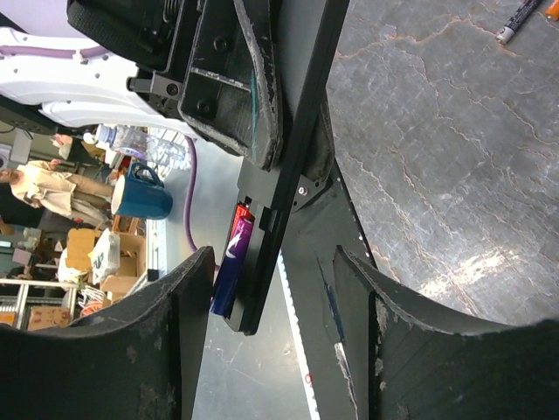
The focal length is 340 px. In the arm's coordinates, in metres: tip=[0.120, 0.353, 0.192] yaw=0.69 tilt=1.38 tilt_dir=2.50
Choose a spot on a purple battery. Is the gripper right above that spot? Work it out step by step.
Purple battery: at (236, 253)
Going straight down, the gripper lands at: (272, 252)
Offset right in the picture ≈ -0.002 m
Offset up in the picture ≈ -0.004 m
Picture right, in the arm's axes = (cos(yaw), sin(yaw)) = (cos(0.69), sin(0.69)) = (0.771, 0.637)
Picture up, in the arm's axes = (-sin(yaw), cos(yaw)) = (-0.637, 0.771)
Move = offset right · picture right + offset up · picture up = -0.002 · (0.771, 0.637) + (-0.004) · (-0.637, 0.771) = (0.001, -0.004) m
Target = tip + move = (0.120, 0.353) + (0.001, -0.004) = (0.121, 0.349) m
Length of the move = √(0.001² + (-0.004)²) = 0.004 m
Lined up (within 0.02 m)? 0.004 < 0.02, so yes
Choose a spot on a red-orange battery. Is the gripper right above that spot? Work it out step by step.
Red-orange battery: at (241, 213)
Going straight down, the gripper lands at: (272, 252)
Offset right in the picture ≈ -0.001 m
Offset up in the picture ≈ 0.013 m
Picture right, in the arm's axes = (cos(yaw), sin(yaw)) = (cos(0.69), sin(0.69)) = (0.771, 0.637)
Picture up, in the arm's axes = (-sin(yaw), cos(yaw)) = (-0.637, 0.771)
Move = offset right · picture right + offset up · picture up = -0.001 · (0.771, 0.637) + 0.013 · (-0.637, 0.771) = (-0.009, 0.009) m
Target = tip + move = (0.120, 0.353) + (-0.009, 0.009) = (0.111, 0.362) m
Length of the move = √((-0.009)² + 0.009²) = 0.013 m
Lined up (within 0.02 m)? 0.013 < 0.02, so yes
